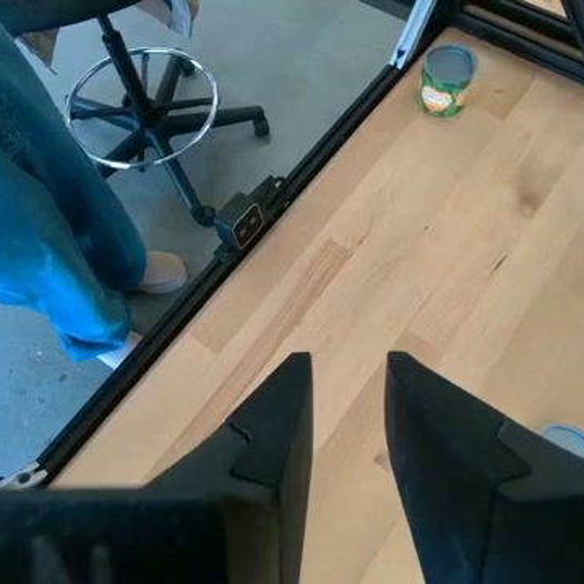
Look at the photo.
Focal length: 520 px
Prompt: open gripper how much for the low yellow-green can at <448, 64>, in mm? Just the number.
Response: 55

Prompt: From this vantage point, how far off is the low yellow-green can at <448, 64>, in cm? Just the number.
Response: 62.3

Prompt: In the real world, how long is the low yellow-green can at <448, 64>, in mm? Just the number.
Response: 81

